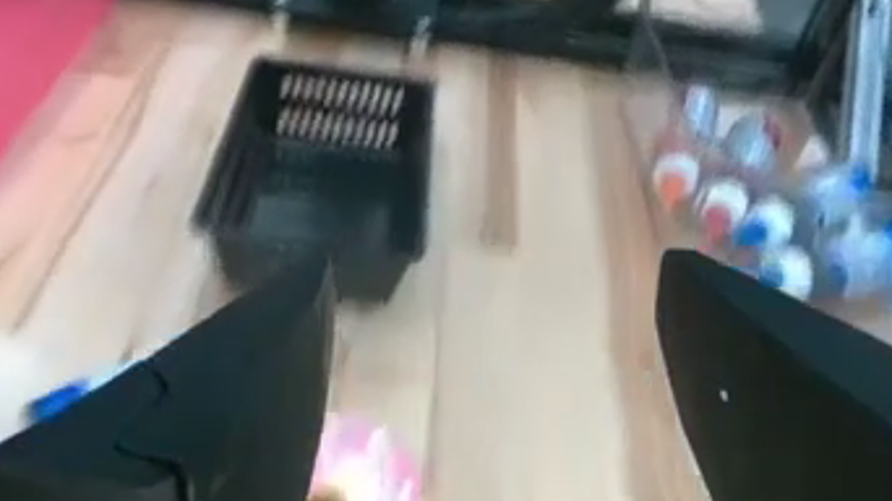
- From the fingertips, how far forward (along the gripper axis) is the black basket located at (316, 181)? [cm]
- 38.4 centimetres along the approach axis.
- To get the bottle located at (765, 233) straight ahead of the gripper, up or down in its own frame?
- It's down.
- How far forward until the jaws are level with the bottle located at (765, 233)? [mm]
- About 339 millimetres along the axis.
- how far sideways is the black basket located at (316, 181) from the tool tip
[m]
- 0.082 metres left, more or less.
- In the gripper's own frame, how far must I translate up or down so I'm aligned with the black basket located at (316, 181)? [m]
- The gripper should go 0.147 metres down.
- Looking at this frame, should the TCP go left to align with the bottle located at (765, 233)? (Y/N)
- N
